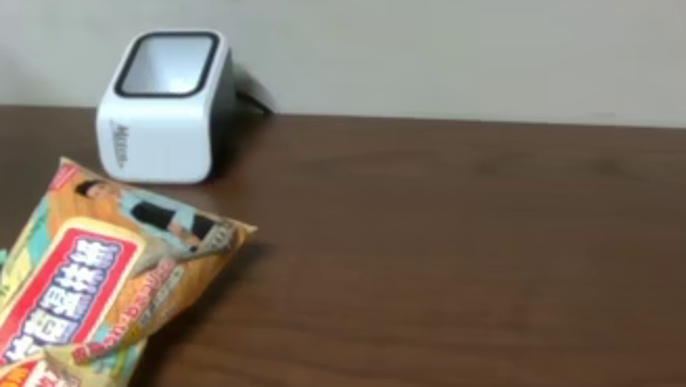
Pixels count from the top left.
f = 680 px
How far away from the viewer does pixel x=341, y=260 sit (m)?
0.422

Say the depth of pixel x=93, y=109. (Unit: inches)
26.0

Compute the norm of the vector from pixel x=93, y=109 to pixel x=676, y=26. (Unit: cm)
52.0

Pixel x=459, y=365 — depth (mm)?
338

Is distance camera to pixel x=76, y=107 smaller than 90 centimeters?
Yep

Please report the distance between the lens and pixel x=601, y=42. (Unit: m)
0.544

